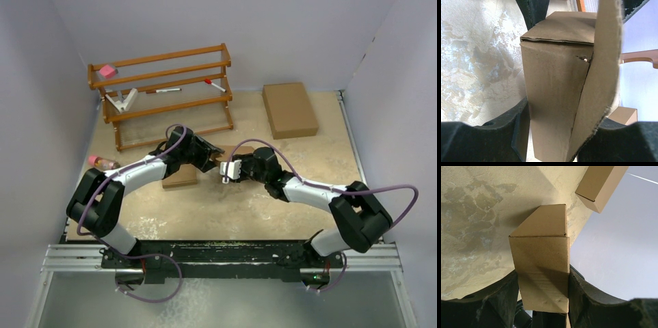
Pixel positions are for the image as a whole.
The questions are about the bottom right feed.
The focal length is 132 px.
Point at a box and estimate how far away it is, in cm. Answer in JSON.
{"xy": [541, 263], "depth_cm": 11.7}
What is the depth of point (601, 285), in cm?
68.2
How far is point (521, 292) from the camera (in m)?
0.135
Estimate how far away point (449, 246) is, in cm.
16.3
